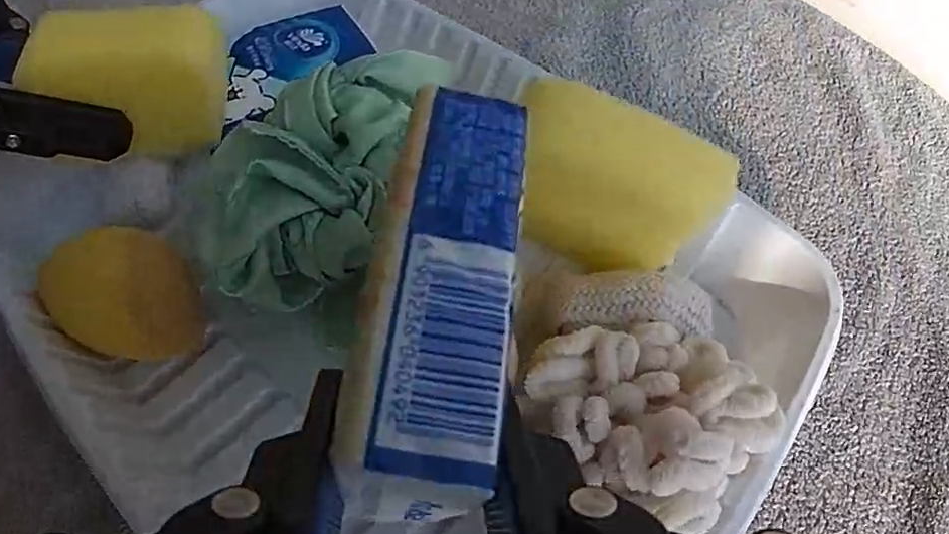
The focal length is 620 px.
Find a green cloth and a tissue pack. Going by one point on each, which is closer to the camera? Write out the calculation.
Green cloth: pixel (307, 187), depth ≈ 17.7 cm
Tissue pack: pixel (448, 298), depth ≈ 9.6 cm
Compare the depths: 9.6 < 17.7
Closer: tissue pack
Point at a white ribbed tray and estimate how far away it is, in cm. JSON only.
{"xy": [166, 419], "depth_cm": 17.0}
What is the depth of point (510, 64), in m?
0.226
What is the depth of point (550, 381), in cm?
14.7
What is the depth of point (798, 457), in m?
0.161
